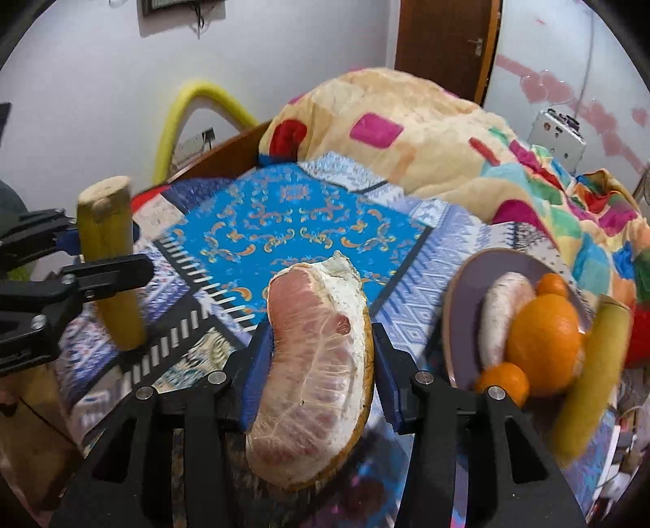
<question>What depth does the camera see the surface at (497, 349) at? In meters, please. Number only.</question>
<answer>0.121</answer>
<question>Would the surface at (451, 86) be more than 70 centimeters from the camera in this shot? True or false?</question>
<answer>true</answer>
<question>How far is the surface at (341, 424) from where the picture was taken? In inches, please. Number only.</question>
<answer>3.1</answer>
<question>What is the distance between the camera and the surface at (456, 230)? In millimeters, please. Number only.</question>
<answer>300</answer>
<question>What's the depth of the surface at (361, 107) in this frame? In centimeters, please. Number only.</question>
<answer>44.9</answer>
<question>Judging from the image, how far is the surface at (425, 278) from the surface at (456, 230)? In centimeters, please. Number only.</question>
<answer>16.9</answer>
